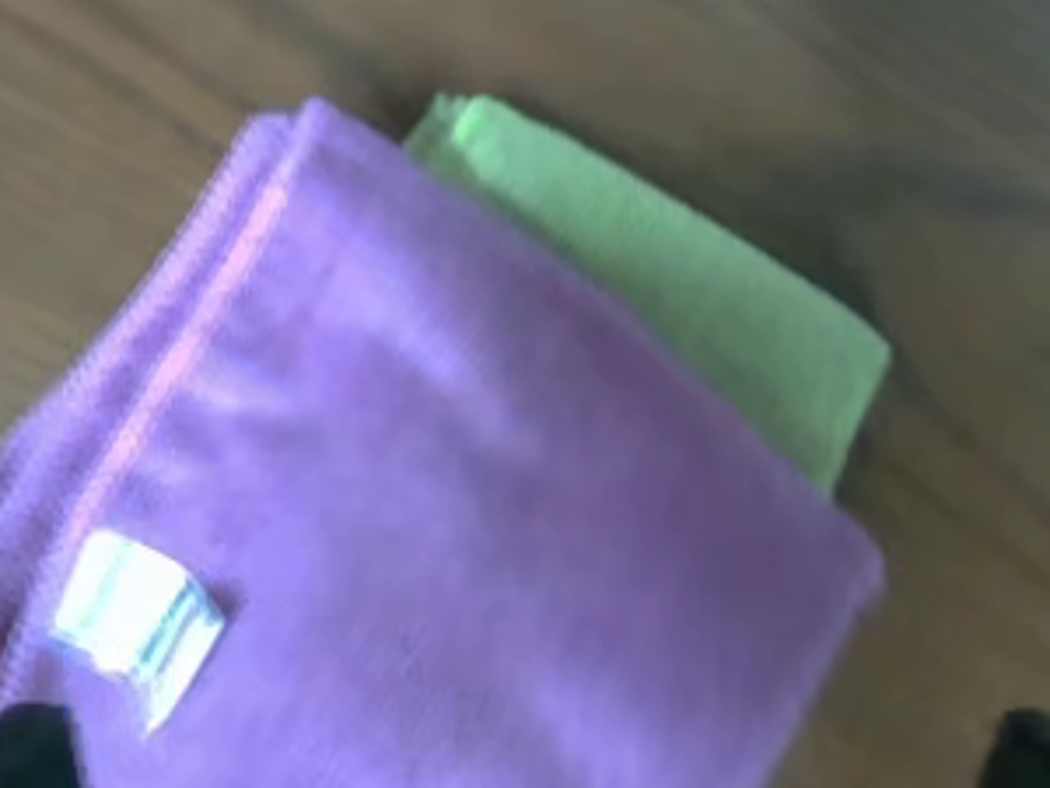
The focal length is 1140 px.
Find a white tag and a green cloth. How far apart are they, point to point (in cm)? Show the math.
White tag: pixel (141, 621), depth ≈ 20.9 cm
Green cloth: pixel (771, 341), depth ≈ 25.5 cm
Offset across the image ≈ 13.6 cm
Depth offset = 25.5 - 20.9 = 4.6 cm
Straight-line distance = √(offset across the image² + depth offset²) = √(13.6² + 4.6²) = 14.4 cm
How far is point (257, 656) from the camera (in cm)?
20.8
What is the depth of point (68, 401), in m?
0.219
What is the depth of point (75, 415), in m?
0.218
